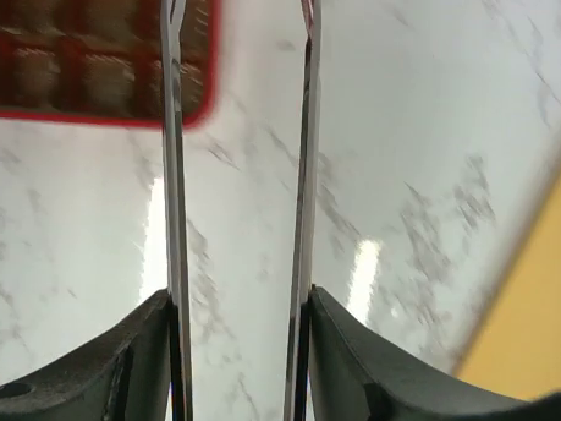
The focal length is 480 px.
The estimated depth of pixel column 92, row 34 from the camera is 0.295m.
Seen from the camera, pixel column 76, row 39 lies at a depth of 0.295m.
Relative to the camera, pixel column 130, row 236 sits at a depth of 0.326m.
Along the camera's viewing axis, pixel column 69, row 29 is 0.293m out.
